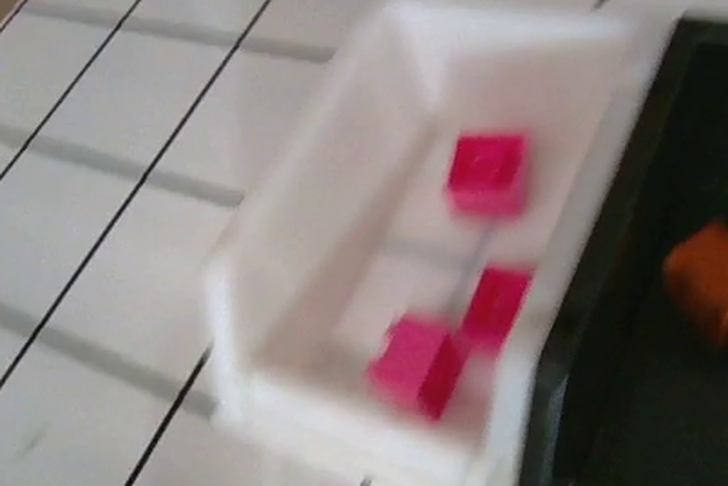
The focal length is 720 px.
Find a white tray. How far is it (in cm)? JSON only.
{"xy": [344, 242], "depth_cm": 30.3}
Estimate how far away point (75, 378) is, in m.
0.338
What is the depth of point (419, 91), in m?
0.318
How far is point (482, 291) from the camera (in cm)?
27.7
